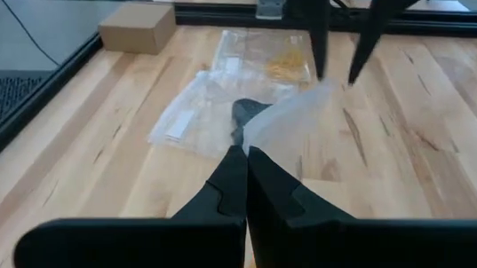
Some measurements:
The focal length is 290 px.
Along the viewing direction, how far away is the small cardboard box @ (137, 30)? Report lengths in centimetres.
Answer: 48.9
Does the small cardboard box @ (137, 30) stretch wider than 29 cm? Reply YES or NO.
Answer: NO
